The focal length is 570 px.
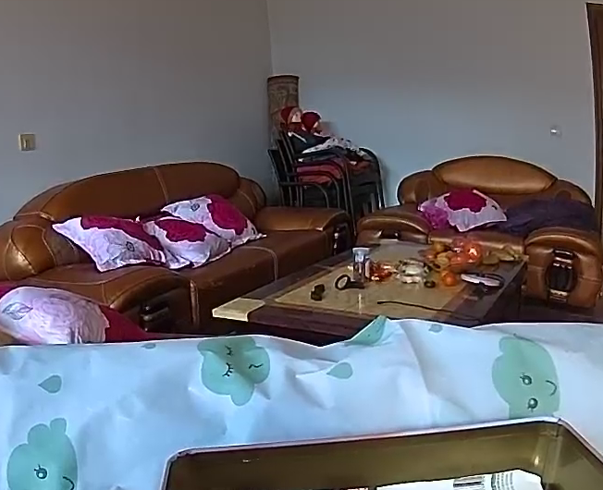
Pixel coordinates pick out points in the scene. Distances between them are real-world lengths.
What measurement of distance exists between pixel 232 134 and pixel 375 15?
155.9 cm

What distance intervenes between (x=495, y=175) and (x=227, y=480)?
390.5cm

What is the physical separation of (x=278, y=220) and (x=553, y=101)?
2.308m

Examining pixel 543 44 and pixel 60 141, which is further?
pixel 543 44

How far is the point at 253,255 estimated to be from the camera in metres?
2.891

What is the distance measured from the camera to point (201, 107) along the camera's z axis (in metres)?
3.985

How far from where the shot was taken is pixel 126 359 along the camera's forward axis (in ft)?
1.048

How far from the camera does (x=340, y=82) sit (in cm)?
461.0

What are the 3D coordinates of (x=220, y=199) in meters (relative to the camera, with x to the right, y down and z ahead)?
(-0.479, -0.283, 3.419)

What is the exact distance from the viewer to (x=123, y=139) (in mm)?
3325

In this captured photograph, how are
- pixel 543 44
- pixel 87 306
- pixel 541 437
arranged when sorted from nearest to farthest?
pixel 541 437 < pixel 87 306 < pixel 543 44

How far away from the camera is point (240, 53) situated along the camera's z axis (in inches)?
174.32

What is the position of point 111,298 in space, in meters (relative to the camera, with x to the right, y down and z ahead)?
(-0.690, 0.180, 1.989)

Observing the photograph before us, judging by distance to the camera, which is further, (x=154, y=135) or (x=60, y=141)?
(x=154, y=135)

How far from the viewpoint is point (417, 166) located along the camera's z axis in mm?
4441

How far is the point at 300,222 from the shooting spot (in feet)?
12.071

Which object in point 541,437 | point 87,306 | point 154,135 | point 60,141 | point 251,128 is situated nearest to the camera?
point 541,437

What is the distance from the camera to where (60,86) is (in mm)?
2894

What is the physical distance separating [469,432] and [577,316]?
10.505ft

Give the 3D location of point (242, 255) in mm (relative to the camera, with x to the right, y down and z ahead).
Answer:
(-295, 53, 2875)

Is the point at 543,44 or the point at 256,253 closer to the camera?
the point at 256,253

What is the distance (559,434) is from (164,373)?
0.726ft

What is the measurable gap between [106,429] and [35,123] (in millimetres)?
2889
